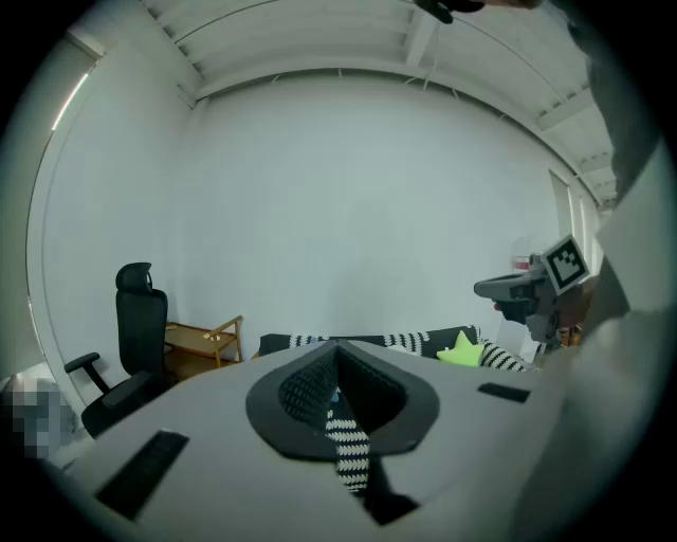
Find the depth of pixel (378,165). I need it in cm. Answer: about 92.3 cm
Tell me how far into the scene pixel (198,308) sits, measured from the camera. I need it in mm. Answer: about 978 mm
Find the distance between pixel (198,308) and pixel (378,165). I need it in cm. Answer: about 165.4 cm
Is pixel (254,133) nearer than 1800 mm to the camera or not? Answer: yes
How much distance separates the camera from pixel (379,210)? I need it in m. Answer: about 0.943 m
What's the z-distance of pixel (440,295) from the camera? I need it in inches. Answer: about 38.4 in
